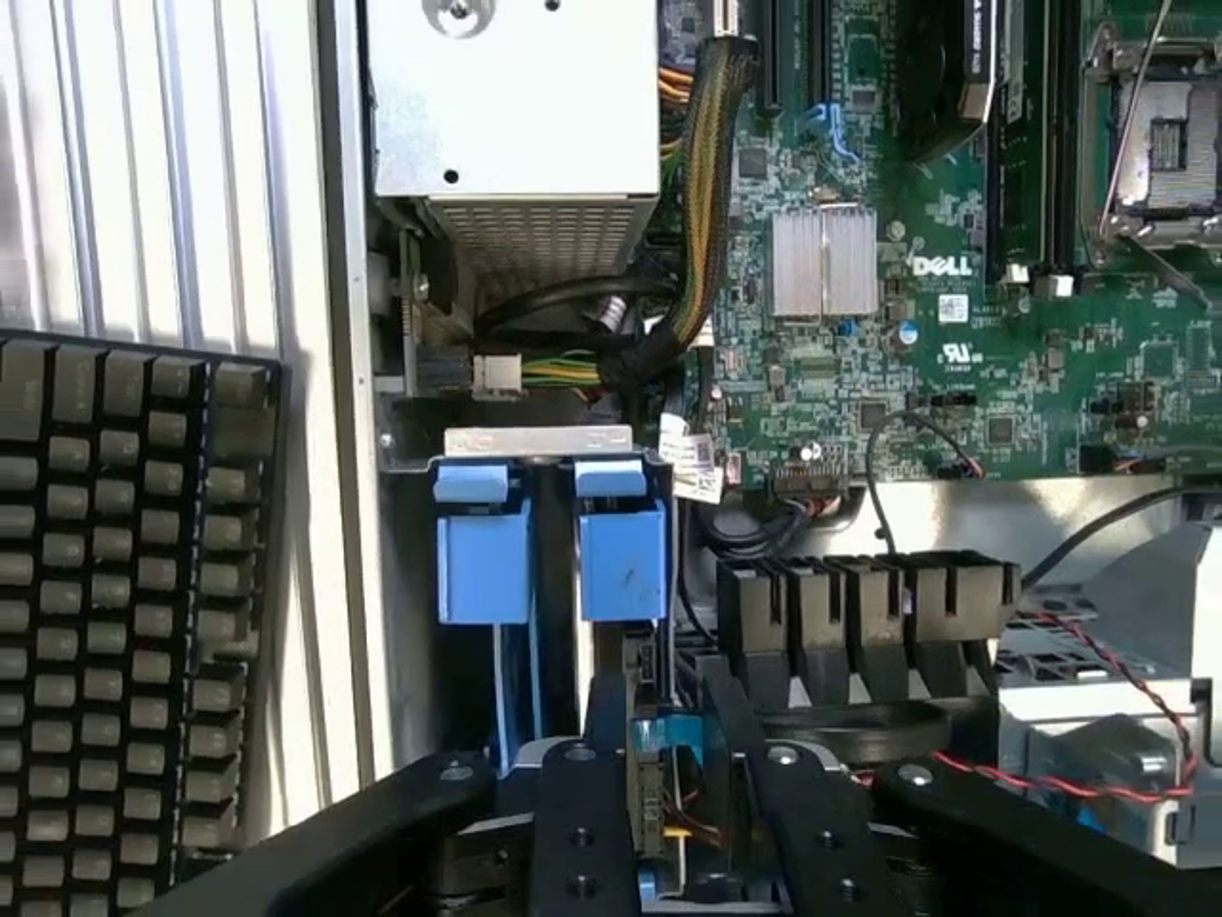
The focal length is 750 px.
<question>Width of the finned silver heatsink at 825,249 greater than 5.8 cm?
[A] No
[B] Yes</question>
<answer>[A] No</answer>
<question>what's the real distance the motherboard at 961,295 to the black keyboard at 138,449
[A] 34.6 cm
[B] 71.6 cm
[C] 49.8 cm
[D] 24.0 cm</question>
<answer>[A] 34.6 cm</answer>
